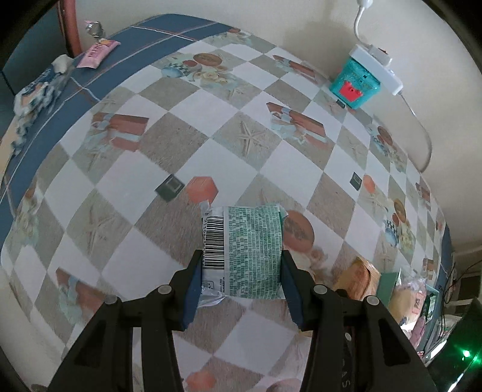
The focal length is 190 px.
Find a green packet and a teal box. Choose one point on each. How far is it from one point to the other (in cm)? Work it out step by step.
Green packet: pixel (243, 238), depth ≈ 11.3 cm
Teal box: pixel (355, 85), depth ≈ 23.6 cm
Gap in the image plane ≈ 32.3 cm
Depth gap = 23.6 − 11.3 = 12.3 cm
Distance = √(gap in the image plane² + depth gap²) = √(32.3² + 12.3²) = 34.6 cm
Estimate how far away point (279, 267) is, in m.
0.111
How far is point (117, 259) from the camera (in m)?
0.141
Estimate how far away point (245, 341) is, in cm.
14.7
